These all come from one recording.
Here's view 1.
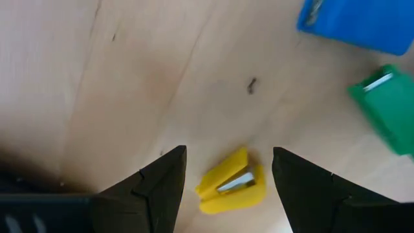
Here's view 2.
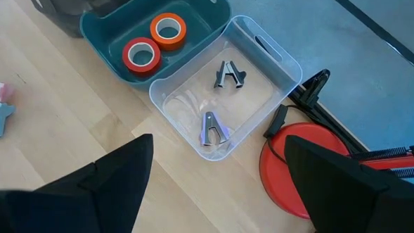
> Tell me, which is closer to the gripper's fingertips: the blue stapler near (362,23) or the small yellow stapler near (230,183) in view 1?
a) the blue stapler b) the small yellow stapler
b)
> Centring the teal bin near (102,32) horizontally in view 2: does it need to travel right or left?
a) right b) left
a)
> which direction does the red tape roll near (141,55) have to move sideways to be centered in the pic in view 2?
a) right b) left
a)
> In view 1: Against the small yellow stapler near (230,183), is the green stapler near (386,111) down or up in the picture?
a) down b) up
b)
